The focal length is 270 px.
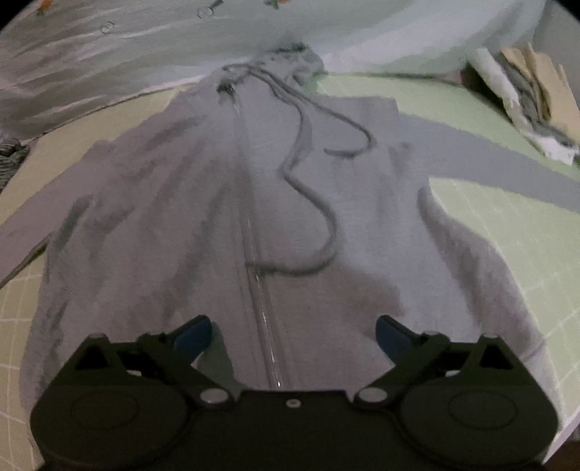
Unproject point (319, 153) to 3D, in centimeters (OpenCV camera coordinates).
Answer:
(2.0, -9.6, 24.6)

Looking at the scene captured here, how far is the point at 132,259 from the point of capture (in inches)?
6.74

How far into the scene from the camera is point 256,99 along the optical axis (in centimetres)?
28.7

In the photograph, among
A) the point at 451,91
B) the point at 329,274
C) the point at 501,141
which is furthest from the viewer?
the point at 451,91

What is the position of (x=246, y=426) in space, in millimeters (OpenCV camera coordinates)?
(-10, 35, 46)

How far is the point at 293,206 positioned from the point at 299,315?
85 millimetres

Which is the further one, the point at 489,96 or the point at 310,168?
the point at 489,96

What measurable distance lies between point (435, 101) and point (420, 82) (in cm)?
13.0

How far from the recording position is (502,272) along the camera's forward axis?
153mm

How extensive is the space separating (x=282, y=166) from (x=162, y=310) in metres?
0.15

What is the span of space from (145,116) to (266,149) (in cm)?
26.5

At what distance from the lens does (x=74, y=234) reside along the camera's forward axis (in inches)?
7.04

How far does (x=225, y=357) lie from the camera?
0.462 feet

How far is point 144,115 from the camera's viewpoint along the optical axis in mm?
349

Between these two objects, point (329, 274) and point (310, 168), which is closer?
point (329, 274)

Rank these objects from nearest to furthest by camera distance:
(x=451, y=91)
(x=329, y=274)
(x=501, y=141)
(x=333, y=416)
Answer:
1. (x=333, y=416)
2. (x=329, y=274)
3. (x=501, y=141)
4. (x=451, y=91)

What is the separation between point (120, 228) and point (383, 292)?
0.20 m

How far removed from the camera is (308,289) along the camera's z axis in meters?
0.17

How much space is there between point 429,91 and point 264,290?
546mm

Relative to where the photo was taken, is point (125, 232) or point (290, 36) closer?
point (125, 232)

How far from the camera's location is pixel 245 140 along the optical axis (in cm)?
24.9

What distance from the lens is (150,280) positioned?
16.3 centimetres

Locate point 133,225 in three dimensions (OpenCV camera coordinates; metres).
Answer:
(-0.131, -0.024, 0.189)
